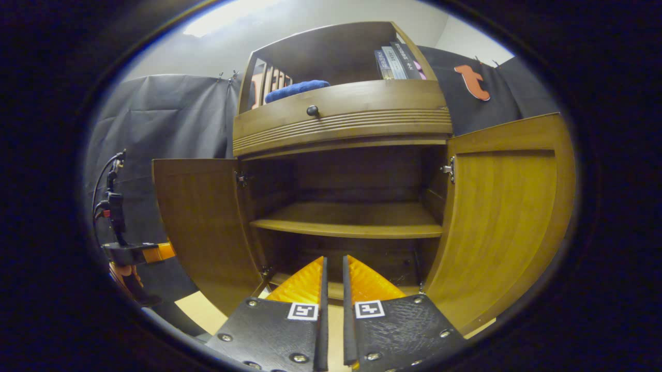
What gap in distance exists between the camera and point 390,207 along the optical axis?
52.7 cm

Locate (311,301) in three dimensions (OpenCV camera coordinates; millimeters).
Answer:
(-11, 74, 75)

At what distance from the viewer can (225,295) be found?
319mm

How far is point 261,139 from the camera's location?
356 mm

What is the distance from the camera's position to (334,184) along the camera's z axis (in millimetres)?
668

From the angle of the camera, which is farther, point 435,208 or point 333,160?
point 333,160

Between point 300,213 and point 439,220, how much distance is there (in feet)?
1.372

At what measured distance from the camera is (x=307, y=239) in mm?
774

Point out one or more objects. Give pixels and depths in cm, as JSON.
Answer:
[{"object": "shoe cabinet", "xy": [341, 124], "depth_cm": 29.5}]

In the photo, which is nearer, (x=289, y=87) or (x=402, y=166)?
(x=289, y=87)

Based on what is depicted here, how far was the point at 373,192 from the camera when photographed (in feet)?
2.043

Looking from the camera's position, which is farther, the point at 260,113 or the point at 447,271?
the point at 260,113

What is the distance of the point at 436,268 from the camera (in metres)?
0.294

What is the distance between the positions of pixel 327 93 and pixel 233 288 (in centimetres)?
64.5

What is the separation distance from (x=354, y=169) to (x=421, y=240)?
402mm

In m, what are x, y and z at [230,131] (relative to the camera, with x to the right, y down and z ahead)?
(-0.565, -0.375, 0.763)

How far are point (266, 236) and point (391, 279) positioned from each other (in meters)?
0.477

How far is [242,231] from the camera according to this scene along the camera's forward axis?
427mm
